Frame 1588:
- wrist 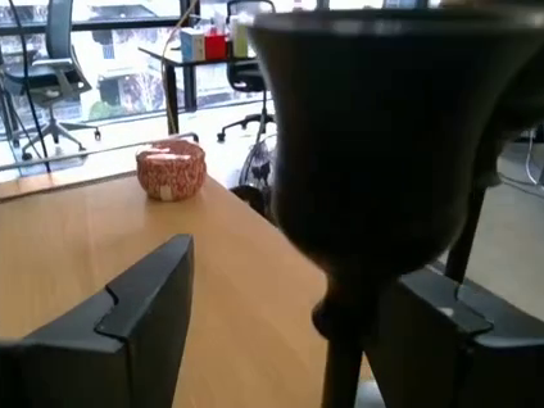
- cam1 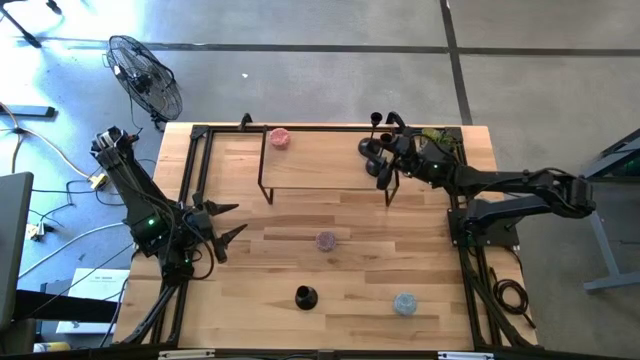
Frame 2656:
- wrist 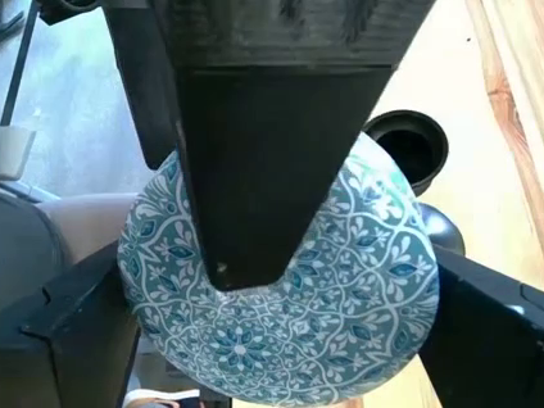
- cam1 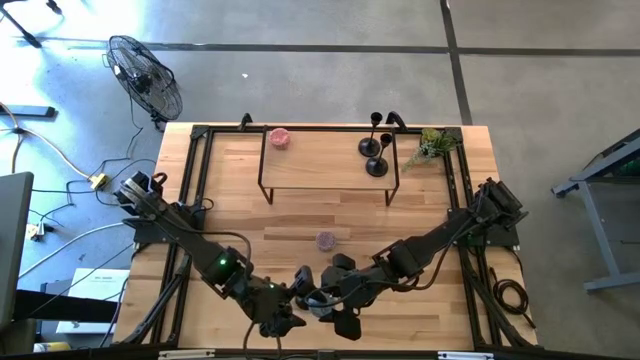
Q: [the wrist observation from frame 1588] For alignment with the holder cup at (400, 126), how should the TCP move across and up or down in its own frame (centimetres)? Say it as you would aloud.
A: one centimetre right; four centimetres up
